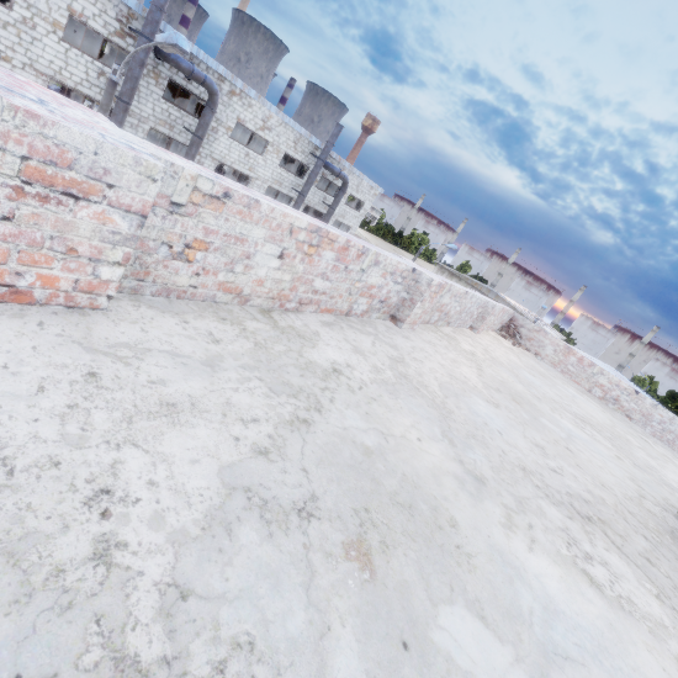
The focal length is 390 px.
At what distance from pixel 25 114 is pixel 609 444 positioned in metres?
7.94

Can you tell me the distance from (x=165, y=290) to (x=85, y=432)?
128 cm

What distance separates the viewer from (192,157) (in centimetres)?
2119

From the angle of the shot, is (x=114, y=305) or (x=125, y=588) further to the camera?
(x=114, y=305)

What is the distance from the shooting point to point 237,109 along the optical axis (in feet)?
74.1

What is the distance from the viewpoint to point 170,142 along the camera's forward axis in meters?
38.8

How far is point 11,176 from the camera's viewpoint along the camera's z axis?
1416 millimetres

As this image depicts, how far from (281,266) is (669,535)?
15.3 ft

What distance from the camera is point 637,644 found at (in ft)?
6.91

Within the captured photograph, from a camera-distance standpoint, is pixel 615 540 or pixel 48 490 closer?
pixel 48 490

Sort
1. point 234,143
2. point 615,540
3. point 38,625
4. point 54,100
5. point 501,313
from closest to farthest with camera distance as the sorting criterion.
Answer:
1. point 38,625
2. point 54,100
3. point 615,540
4. point 501,313
5. point 234,143

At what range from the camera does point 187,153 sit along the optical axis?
69.1 feet

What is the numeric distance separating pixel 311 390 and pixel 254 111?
2568cm

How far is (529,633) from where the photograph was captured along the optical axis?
5.68 feet

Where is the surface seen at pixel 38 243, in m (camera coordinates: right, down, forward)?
(-1.24, -0.40, 1.62)

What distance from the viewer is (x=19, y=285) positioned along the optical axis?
1.66 metres

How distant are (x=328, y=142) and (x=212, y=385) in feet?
96.2

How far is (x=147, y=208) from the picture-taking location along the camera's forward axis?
1.85 m

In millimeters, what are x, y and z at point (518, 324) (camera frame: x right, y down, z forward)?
(5841, -476, 12864)

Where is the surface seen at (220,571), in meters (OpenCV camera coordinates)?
(-0.36, 0.71, 1.22)

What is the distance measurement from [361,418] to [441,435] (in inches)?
32.5

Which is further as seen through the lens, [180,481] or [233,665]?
[180,481]

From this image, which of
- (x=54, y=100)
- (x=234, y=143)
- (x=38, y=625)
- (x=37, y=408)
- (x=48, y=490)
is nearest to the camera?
(x=38, y=625)
